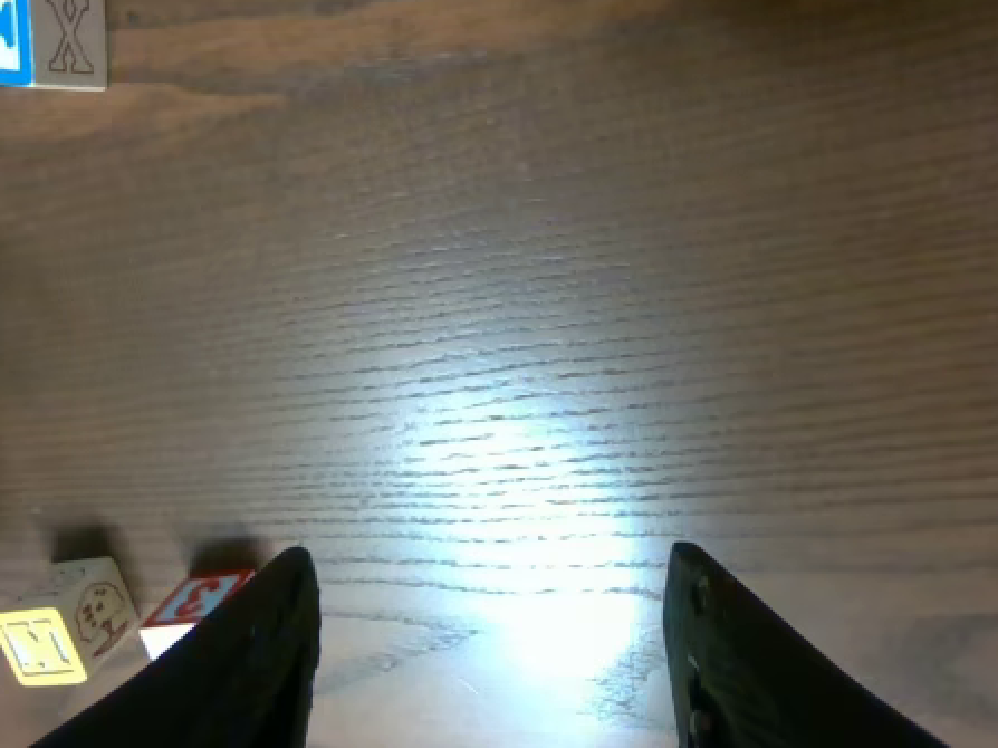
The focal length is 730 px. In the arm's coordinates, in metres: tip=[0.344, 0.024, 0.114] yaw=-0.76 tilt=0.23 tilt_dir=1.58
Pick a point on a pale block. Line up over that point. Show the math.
Pale block: at (68, 621)
Going straight down, the gripper lands at: (550, 350)
Error right in the picture ~ -0.159 m
Error up in the picture ~ -0.099 m
Picture right, in the arm's axes = (cos(yaw), sin(yaw)) = (cos(-0.76), sin(-0.76)) = (0.725, -0.689)
Picture up, in the arm's axes = (-sin(yaw), cos(yaw)) = (0.689, 0.725)
Move = error right * picture right + error up * picture up = -0.159 * (0.725, -0.689) + (-0.099) * (0.689, 0.725) = (-0.183, 0.038) m
Target = tip + move = (0.344, 0.024) + (-0.183, 0.038) = (0.161, 0.062) m
Length of the move = sqrt((-0.183)**2 + 0.038**2) = 0.187 m
Lined up before moving (within 0.02 m)? 0.187 >= 0.02, so no
